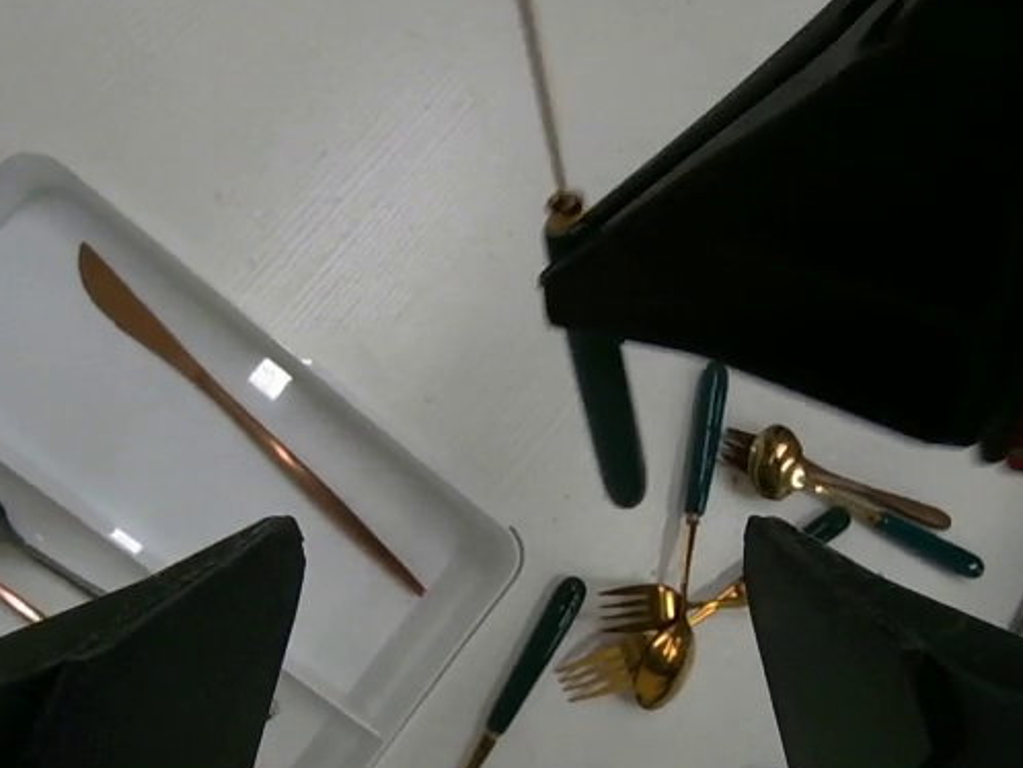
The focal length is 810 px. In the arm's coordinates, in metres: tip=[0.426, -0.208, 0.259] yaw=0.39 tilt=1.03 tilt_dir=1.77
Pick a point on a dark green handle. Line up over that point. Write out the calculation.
Dark green handle: at (563, 608)
Where the gripper would land: (382, 538)
Error right in the image ≈ 0.088 m
Error up in the image ≈ -0.035 m
Image right, in the arm's axes = (cos(yaw), sin(yaw)) = (cos(0.39), sin(0.39)) = (0.925, 0.380)
Image up, in the arm's axes = (-sin(yaw), cos(yaw)) = (-0.380, 0.925)
Move = error right × image right + error up × image up = 0.088 × (0.925, 0.380) + (-0.035) × (-0.380, 0.925) = (0.095, 0.001) m
Target = tip + move = (0.426, -0.208) + (0.095, 0.001) = (0.521, -0.207) m
Distance to move = √(0.095² + 0.001²) = 0.095 m
Lined up to begin with (within 0.02 m)? 0.095 ≥ 0.02, so no
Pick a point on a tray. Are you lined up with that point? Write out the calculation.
Tray: at (116, 467)
Where the gripper would land: (382, 538)
Error right in the image ≈ -0.114 m
Error up in the image ≈ 0.032 m
Image right, in the arm's axes = (cos(yaw), sin(yaw)) = (cos(0.39), sin(0.39)) = (0.925, 0.380)
Image up, in the arm's axes = (-sin(yaw), cos(yaw)) = (-0.380, 0.925)
Move = error right × image right + error up × image up = -0.114 × (0.925, 0.380) + 0.032 × (-0.380, 0.925) = (-0.118, -0.014) m
Target = tip + move = (0.426, -0.208) + (-0.118, -0.014) = (0.308, -0.222) m
Distance to move = √((-0.118)² + (-0.014)²) = 0.119 m
Lined up (within 0.02 m)? 0.119 ≥ 0.02, so no
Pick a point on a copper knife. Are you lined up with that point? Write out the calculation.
Copper knife: at (116, 300)
Where the gripper would land: (382, 538)
Error right in the image ≈ -0.116 m
Error up in the image ≈ 0.103 m
Image right, in the arm's axes = (cos(yaw), sin(yaw)) = (cos(0.39), sin(0.39)) = (0.925, 0.380)
Image up, in the arm's axes = (-sin(yaw), cos(yaw)) = (-0.380, 0.925)
Move = error right × image right + error up × image up = -0.116 × (0.925, 0.380) + 0.103 × (-0.380, 0.925) = (-0.146, 0.051) m
Target = tip + move = (0.426, -0.208) + (-0.146, 0.051) = (0.280, -0.157) m
Distance to move = √((-0.146)² + 0.051²) = 0.155 m
Lined up (within 0.02 m)? 0.155 ≥ 0.02, so no
